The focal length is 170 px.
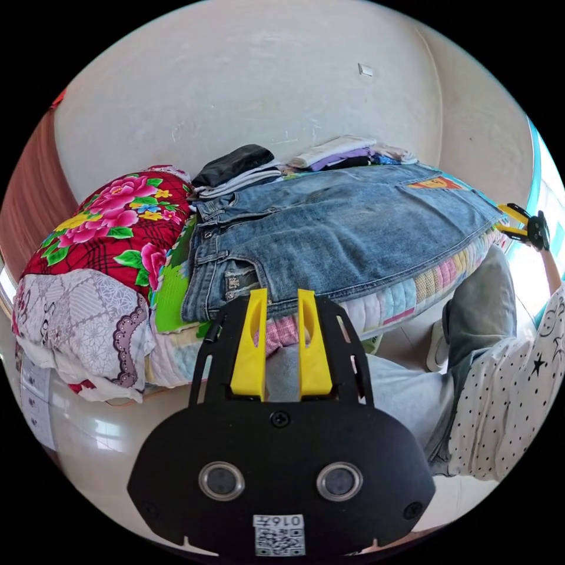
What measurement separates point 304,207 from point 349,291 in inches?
11.08

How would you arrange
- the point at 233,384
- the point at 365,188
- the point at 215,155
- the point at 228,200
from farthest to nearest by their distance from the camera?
the point at 215,155, the point at 228,200, the point at 365,188, the point at 233,384

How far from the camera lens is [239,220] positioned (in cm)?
46.5

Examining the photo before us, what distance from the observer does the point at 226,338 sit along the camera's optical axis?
0.269 ft

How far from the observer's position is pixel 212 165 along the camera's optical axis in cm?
74.9

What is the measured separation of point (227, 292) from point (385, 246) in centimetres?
35.0

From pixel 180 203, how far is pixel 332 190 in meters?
0.634

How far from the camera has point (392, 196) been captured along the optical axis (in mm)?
443

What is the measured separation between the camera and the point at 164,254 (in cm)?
40.7

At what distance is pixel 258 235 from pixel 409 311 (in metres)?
0.420

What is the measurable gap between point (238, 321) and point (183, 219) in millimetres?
675

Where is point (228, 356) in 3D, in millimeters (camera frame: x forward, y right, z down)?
(73, -27, 32)

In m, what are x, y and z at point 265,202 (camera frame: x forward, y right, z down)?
(0.526, -0.066, -0.296)

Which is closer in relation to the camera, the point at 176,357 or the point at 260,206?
the point at 176,357

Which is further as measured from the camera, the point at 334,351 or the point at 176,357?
the point at 176,357

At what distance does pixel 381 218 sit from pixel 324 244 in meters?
0.207

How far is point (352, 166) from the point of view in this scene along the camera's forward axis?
0.773 m

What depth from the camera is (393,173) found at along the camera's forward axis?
1.988 ft

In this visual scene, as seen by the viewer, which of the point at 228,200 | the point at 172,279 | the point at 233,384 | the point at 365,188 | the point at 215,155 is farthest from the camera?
the point at 215,155

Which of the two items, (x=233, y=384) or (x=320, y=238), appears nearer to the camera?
(x=233, y=384)

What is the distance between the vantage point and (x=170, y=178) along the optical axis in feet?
2.077

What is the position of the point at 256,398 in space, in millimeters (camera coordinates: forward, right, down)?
(60, -12, 45)

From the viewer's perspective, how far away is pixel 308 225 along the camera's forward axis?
0.404m
